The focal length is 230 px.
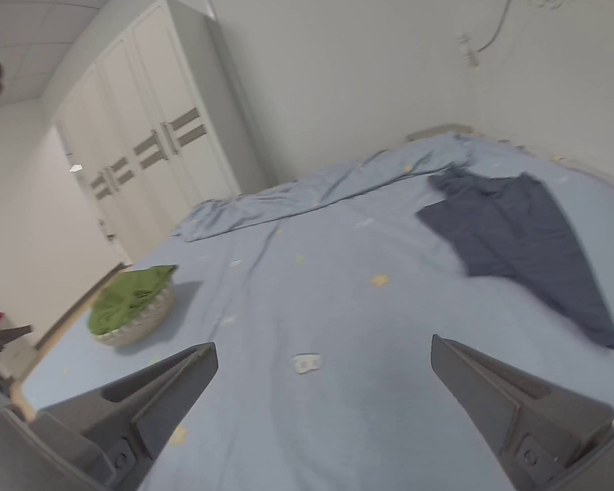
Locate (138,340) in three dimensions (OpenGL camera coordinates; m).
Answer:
(-0.432, -0.248, -0.496)

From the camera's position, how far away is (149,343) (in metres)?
0.477

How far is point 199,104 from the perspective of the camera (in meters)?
1.240

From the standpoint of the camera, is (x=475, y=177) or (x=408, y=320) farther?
(x=475, y=177)

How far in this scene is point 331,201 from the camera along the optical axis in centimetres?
84.2

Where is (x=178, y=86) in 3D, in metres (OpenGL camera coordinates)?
(-0.848, 1.010, -1.187)

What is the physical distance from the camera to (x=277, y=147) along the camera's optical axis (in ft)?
5.968

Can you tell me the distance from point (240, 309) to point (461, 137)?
1.307m

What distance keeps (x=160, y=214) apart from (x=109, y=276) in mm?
2117

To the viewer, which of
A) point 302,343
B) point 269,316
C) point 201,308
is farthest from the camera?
point 201,308

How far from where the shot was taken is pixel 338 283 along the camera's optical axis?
0.458m

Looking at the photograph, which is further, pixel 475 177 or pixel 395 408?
pixel 475 177

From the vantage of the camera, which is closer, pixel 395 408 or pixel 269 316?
pixel 395 408

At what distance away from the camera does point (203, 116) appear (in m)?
1.276

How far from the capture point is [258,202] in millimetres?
1030

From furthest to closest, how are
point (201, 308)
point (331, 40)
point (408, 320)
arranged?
point (331, 40) → point (201, 308) → point (408, 320)

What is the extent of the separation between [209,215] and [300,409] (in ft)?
3.660

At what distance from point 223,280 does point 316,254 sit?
27.4cm

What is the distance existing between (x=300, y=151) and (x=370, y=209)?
1.328 metres

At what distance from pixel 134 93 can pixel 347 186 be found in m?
1.686

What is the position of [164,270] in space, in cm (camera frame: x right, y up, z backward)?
(-40.2, -7.4, -59.4)

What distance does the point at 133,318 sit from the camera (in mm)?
445

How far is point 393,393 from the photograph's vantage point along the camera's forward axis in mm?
240
